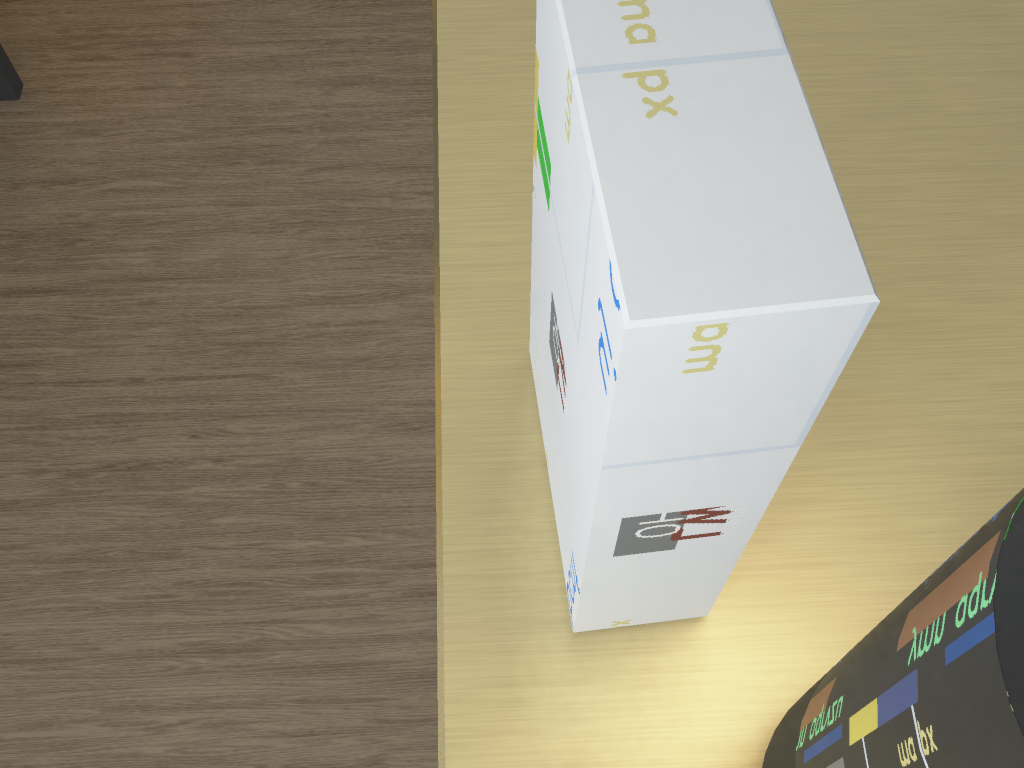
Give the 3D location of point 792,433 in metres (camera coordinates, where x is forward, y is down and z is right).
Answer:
(0.187, 0.009, 0.051)

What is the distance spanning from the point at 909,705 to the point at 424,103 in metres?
1.445

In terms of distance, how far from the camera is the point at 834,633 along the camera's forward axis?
28.5 cm

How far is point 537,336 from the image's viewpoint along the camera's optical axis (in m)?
0.294

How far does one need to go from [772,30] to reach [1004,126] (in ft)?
0.798

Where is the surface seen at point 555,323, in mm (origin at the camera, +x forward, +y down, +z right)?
(241, -14, 10)

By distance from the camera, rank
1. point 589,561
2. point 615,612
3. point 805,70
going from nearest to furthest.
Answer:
point 589,561, point 615,612, point 805,70

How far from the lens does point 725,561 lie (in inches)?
9.70

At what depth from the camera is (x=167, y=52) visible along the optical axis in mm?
1571

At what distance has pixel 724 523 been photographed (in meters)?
0.223

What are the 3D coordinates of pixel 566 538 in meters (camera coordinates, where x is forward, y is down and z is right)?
(0.273, 0.041, 0.014)

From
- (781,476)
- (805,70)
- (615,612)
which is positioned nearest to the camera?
(781,476)

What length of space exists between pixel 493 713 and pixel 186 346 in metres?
1.124

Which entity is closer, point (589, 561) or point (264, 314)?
point (589, 561)

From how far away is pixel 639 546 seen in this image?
0.229m

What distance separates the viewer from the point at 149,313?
1337mm

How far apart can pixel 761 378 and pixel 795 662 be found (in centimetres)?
14.3

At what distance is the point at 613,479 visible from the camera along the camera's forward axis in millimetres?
195

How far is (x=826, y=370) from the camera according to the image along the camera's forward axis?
16.7 centimetres

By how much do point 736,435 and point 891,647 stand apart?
45mm

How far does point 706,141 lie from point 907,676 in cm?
9.1

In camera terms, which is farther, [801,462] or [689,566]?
[801,462]
